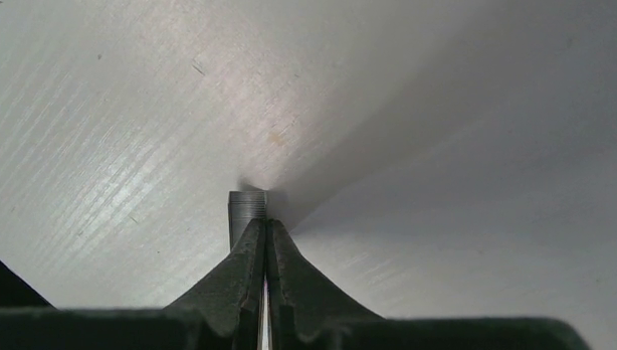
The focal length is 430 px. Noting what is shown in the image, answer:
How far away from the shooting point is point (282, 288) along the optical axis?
0.09 metres

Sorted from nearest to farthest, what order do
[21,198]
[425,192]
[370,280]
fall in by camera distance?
1. [425,192]
2. [370,280]
3. [21,198]

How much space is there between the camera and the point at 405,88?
0.379 feet

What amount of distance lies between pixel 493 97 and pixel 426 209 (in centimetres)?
3.7

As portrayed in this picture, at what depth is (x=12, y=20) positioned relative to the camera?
0.13 meters

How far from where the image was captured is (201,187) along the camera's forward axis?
5.80 inches

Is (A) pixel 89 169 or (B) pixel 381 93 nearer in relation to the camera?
(B) pixel 381 93

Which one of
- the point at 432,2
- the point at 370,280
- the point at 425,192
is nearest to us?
the point at 432,2

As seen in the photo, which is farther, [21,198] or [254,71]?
[21,198]

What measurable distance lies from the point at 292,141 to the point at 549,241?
7.8 centimetres

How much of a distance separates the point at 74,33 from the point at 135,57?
0.071 feet

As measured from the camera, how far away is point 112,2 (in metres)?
0.12

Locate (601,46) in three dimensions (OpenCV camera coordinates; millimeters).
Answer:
(65, -29, 102)

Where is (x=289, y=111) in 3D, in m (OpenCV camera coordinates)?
(-0.006, -0.019, 0.126)

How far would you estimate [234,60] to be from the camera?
122 mm

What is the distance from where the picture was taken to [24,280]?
201 millimetres

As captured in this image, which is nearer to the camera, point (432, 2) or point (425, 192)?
point (432, 2)

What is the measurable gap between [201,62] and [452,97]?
0.230ft

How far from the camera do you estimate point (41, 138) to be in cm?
15.3

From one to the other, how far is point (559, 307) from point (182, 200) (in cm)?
12.7

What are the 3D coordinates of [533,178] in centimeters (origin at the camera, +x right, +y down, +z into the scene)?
(5.9, 0.1, 12.0)

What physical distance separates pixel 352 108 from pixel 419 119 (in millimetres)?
18

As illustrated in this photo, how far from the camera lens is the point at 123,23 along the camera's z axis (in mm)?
124
